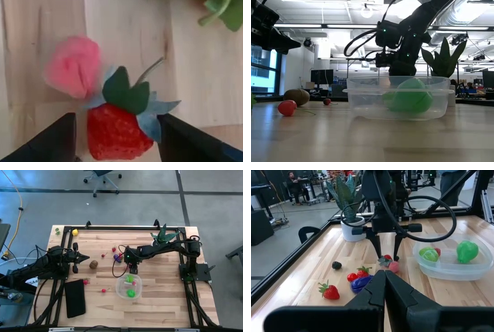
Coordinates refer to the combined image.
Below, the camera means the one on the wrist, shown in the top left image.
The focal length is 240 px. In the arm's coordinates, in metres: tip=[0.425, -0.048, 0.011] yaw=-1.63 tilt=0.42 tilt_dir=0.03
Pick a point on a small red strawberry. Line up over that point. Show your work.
Small red strawberry: pixel (114, 131)
Where the gripper would land: (118, 122)
Offset right in the image ≈ -0.003 m
Offset up in the image ≈ -0.003 m
Image right, in the arm's axes = (cos(yaw), sin(yaw)) = (cos(-1.63), sin(-1.63)) = (-0.059, -0.998)
Image up, in the arm's axes = (-sin(yaw), cos(yaw)) = (0.998, -0.059)
Move = offset right · image right + offset up · image up = -0.003 · (-0.059, -0.998) + (-0.003) · (0.998, -0.059) = (-0.003, 0.003) m
New position = tip + move = (0.425, -0.048) + (-0.003, 0.003) = (0.422, -0.045) m
Length of the move = √((-0.003)² + 0.003²) = 0.004 m
Lined up to begin with (within 0.02 m)? 0.004 < 0.02, so yes
